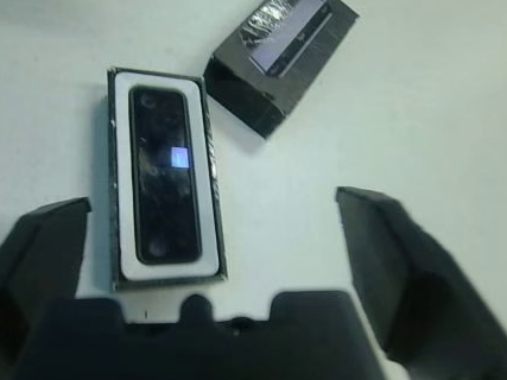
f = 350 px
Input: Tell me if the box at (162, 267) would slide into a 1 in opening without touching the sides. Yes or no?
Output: No
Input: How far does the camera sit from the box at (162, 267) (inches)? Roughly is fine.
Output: 6 in
